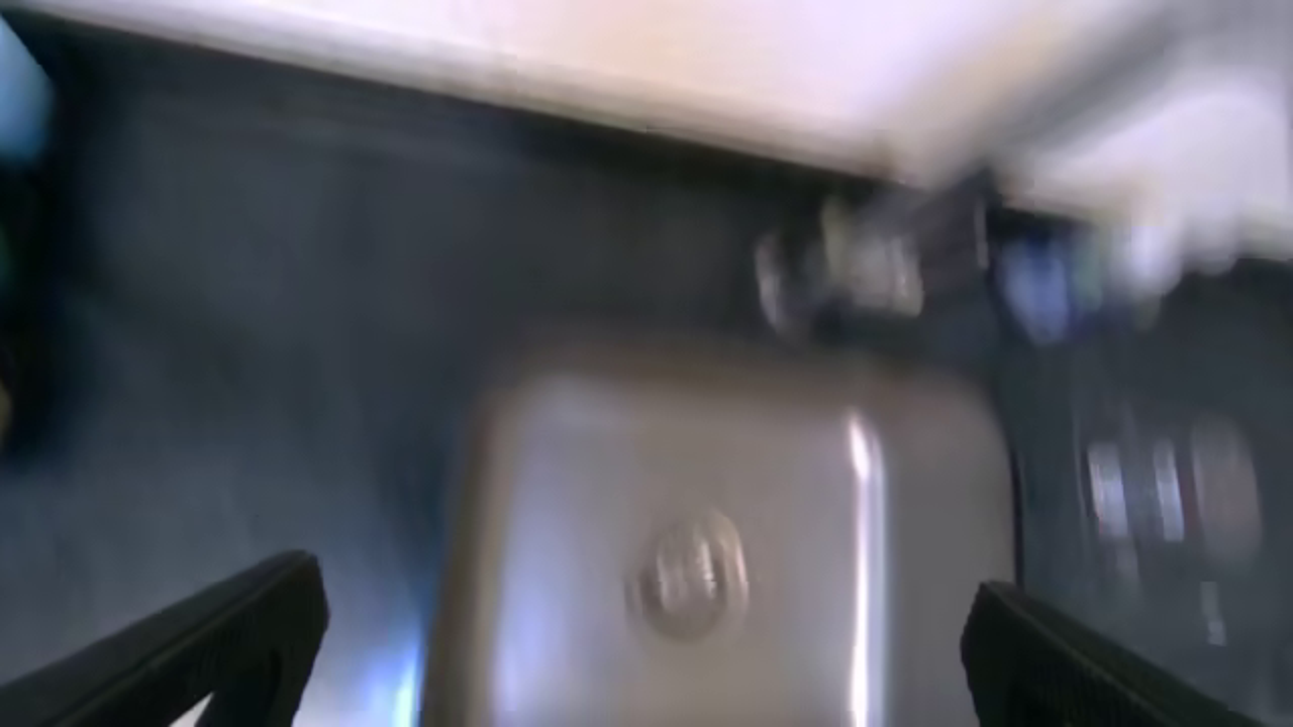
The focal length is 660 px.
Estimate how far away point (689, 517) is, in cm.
45.4
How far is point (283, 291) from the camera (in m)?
0.419
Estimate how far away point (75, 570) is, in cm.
37.3
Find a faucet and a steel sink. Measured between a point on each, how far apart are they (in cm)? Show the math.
Faucet: pixel (869, 263), depth: about 43.9 cm
Steel sink: pixel (706, 566), depth: about 45.1 cm
Difference across the image: about 23.1 cm
Depth difference = 45.1 - 43.9 = 1.2 cm
Straight-line distance = sqrt(difference across the image^2 + depth difference^2) = sqrt(23.1^2 + 1.2^2) = 23.1 cm
